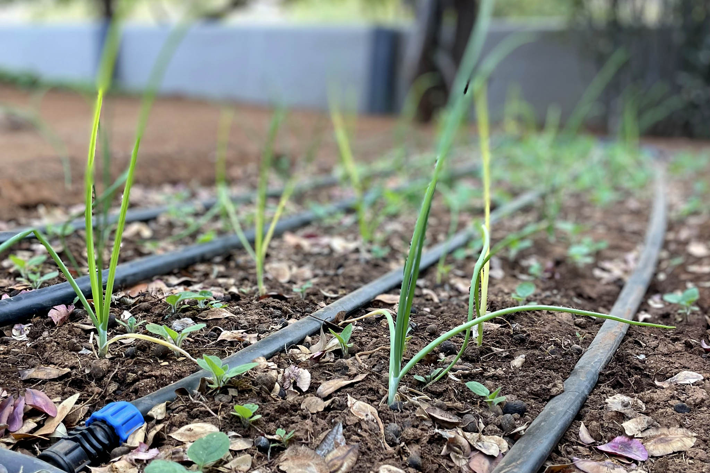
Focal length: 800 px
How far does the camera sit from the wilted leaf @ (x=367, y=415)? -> 19.8 inches
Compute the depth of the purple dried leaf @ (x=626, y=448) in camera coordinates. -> 19.7 inches
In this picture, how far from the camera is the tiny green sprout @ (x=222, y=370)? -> 19.9 inches
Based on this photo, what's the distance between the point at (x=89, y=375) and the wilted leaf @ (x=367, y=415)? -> 7.3 inches
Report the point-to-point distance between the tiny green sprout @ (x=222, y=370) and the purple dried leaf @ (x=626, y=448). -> 10.2 inches
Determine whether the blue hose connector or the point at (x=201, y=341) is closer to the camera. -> The blue hose connector
